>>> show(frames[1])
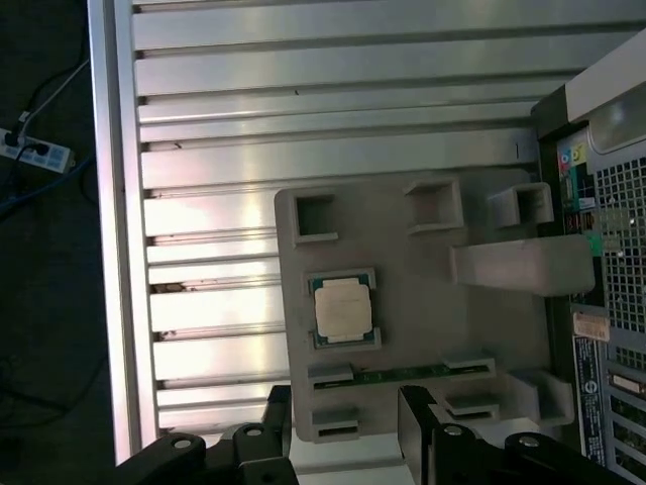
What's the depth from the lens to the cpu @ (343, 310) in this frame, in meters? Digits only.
0.312
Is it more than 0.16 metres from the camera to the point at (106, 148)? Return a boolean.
True
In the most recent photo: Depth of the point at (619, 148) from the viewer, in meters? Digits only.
0.260
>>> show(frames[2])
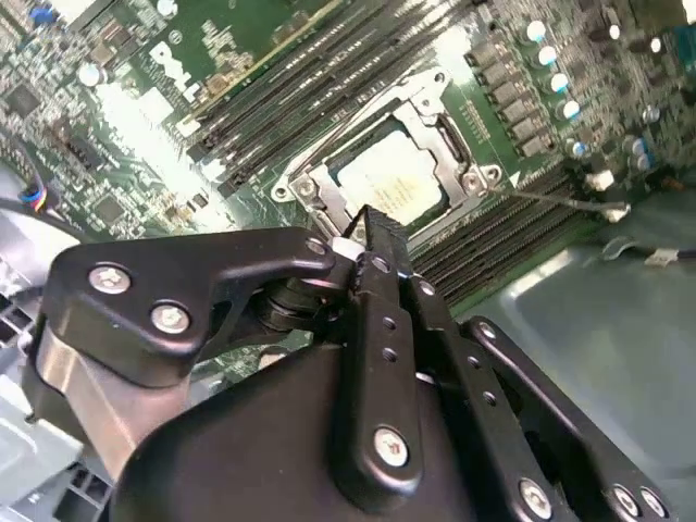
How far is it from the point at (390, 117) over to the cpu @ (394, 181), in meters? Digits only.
0.030
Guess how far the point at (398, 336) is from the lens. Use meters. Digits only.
0.094
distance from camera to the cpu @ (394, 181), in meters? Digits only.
0.216
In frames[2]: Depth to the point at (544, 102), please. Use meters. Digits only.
0.214
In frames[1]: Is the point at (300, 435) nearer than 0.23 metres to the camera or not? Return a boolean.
False
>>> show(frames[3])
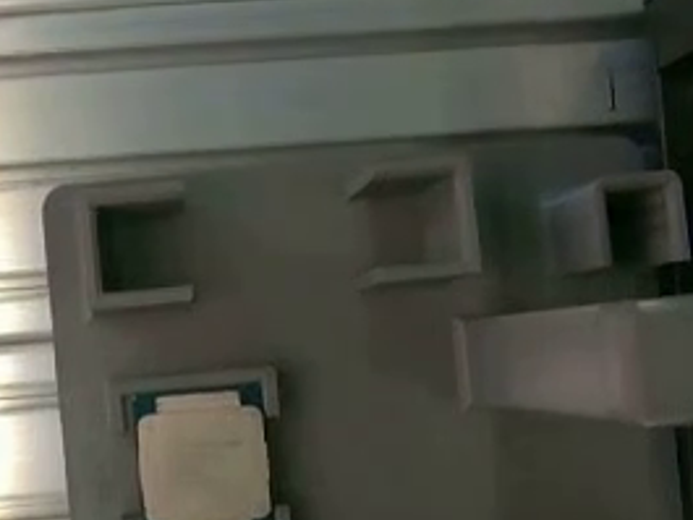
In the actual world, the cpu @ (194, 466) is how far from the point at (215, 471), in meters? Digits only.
0.007
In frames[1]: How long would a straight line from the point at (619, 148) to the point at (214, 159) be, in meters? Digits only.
0.295
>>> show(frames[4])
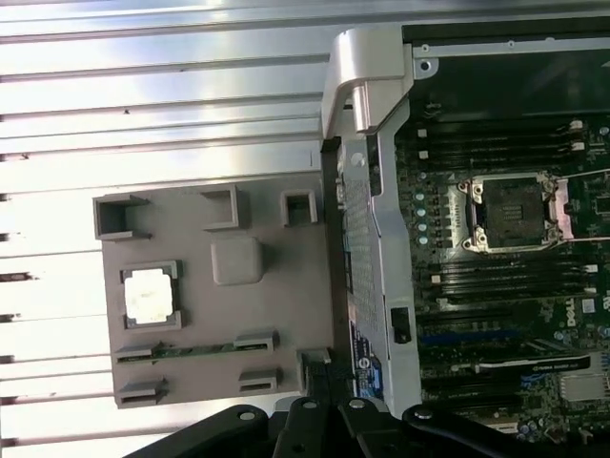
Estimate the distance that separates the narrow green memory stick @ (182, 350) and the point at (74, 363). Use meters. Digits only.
0.111
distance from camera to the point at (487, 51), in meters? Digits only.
0.215
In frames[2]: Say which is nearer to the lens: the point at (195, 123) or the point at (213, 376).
point at (195, 123)
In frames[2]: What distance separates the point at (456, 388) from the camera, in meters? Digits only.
0.088
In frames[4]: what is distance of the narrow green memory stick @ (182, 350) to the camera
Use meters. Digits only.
0.358
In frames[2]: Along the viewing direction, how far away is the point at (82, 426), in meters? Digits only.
0.071
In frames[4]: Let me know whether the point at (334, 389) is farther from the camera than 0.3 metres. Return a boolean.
False
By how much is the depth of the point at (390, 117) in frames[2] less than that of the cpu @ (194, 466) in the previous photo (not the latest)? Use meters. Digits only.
0.133
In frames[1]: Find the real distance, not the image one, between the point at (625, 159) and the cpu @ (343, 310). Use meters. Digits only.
0.216
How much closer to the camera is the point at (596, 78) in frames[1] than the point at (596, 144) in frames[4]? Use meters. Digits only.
0.114
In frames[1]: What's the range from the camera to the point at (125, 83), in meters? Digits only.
0.334
